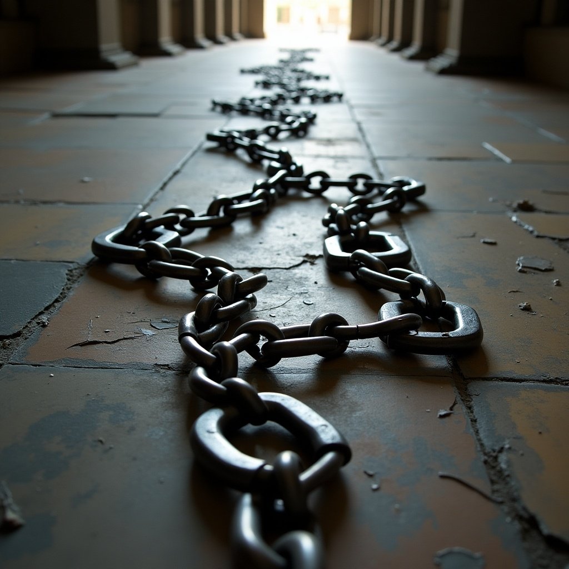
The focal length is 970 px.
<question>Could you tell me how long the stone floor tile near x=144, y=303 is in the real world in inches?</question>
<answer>18.4 inches</answer>
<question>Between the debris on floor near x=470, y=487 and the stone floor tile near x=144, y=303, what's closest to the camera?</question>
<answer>The debris on floor</answer>
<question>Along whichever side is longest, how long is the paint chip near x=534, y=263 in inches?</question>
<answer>1.9 inches</answer>
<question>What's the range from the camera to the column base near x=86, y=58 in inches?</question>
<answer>167.6 inches</answer>
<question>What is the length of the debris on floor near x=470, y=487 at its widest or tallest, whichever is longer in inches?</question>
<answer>2.4 inches</answer>
